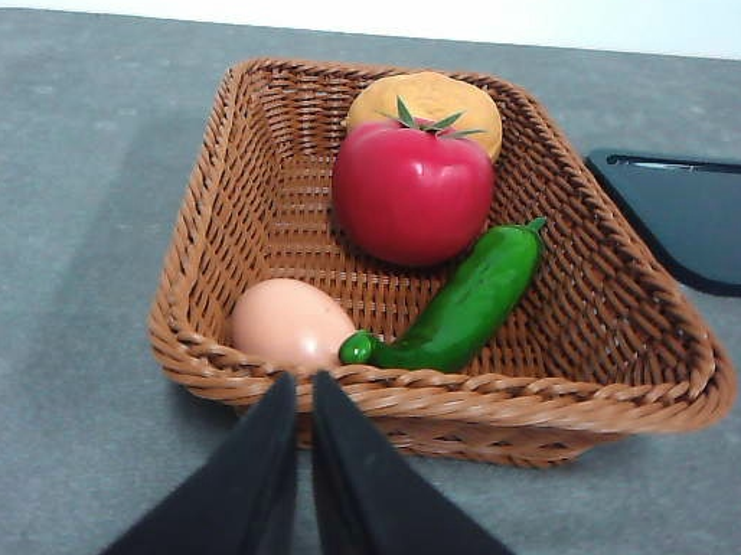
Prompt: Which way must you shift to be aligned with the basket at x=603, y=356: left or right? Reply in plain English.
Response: My answer: right.

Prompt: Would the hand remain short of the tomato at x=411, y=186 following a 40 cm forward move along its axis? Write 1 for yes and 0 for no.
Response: 0

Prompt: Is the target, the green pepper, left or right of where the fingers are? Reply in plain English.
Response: From what I can see, right.

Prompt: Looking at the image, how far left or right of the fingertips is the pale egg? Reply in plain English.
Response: Should be 0.8 cm left.

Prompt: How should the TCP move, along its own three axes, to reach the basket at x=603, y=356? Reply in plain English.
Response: Go 11.8 cm right, 6.7 cm down and 12.5 cm forward.

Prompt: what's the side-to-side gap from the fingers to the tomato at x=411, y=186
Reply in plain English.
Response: I'd say 4.8 cm right.

